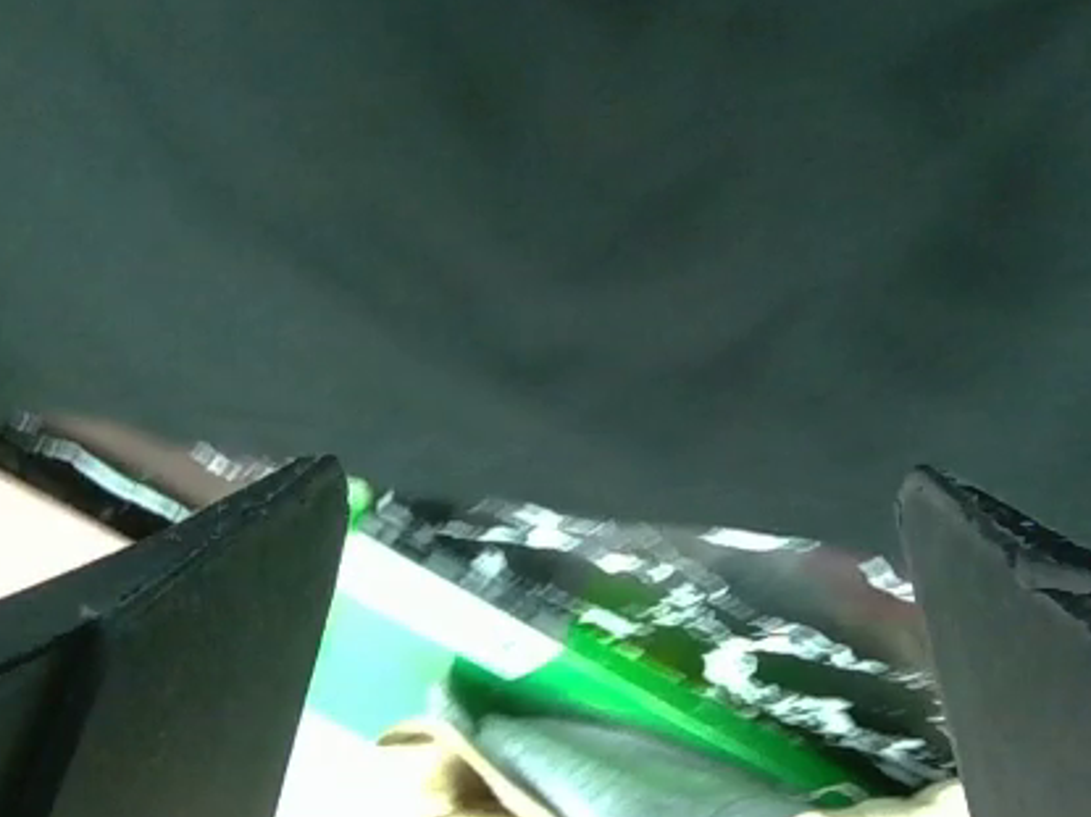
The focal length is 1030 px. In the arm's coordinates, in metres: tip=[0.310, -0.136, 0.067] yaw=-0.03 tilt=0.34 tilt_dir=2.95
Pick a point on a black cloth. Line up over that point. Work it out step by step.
Black cloth: at (650, 116)
Spot straight below the gripper: (730, 249)
Error right in the image: about -0.016 m
Error up in the image: about 0.025 m
Image right, in the arm's axes = (cos(yaw), sin(yaw)) = (cos(-0.03), sin(-0.03)) = (1.000, -0.030)
Image up, in the arm's axes = (-sin(yaw), cos(yaw)) = (0.030, 1.000)
Move = error right * image right + error up * image up = -0.016 * (1.000, -0.030) + 0.025 * (0.030, 1.000) = (-0.015, 0.025) m
New position = tip + move = (0.310, -0.136) + (-0.015, 0.025) = (0.295, -0.111) m
Length of the move = sqrt((-0.015)^2 + 0.025^2) = 0.029 m
Lined up to begin with (within 0.02 m)? 0.029 >= 0.02, so no
